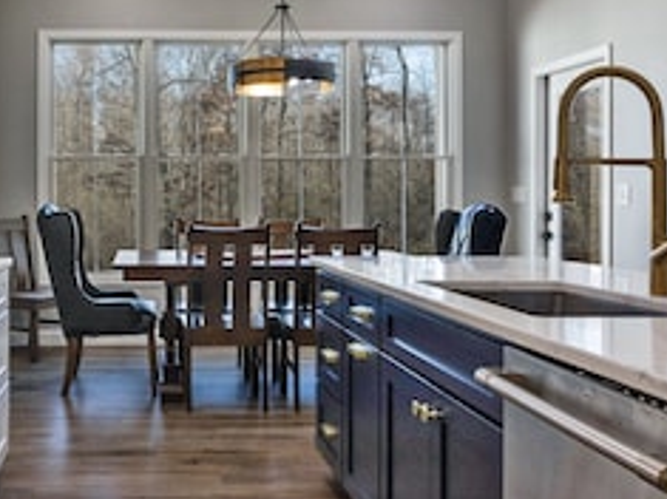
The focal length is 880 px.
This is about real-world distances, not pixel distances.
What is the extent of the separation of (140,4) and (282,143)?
156 centimetres

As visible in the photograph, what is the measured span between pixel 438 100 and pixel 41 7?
127 inches

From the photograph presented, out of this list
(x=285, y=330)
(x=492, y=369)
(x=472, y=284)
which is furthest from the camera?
(x=285, y=330)

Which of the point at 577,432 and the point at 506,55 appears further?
the point at 506,55

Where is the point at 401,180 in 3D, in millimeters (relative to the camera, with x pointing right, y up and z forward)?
(500, 566, 7233)

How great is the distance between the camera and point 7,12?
20.8 ft

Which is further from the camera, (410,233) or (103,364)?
(410,233)

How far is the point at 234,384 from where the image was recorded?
5403 millimetres

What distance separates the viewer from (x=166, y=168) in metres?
6.79

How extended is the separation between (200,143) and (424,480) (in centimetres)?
489

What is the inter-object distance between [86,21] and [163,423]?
356 cm

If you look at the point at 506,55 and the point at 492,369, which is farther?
the point at 506,55

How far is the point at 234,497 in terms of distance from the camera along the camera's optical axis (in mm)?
3338

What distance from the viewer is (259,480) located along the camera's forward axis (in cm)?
355

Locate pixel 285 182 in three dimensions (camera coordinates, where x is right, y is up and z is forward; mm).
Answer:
(-410, 535, 7006)

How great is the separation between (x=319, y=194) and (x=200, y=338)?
8.53ft

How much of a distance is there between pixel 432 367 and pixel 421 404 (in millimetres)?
127

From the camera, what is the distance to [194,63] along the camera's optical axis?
677cm

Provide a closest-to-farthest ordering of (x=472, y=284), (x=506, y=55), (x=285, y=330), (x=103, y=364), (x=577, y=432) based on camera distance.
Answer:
(x=577, y=432) → (x=472, y=284) → (x=285, y=330) → (x=103, y=364) → (x=506, y=55)

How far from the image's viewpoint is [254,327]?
4.82 metres

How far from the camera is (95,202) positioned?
668cm

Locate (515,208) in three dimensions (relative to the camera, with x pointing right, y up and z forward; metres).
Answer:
(1.35, 0.33, 7.23)

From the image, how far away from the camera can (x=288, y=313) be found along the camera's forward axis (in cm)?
512
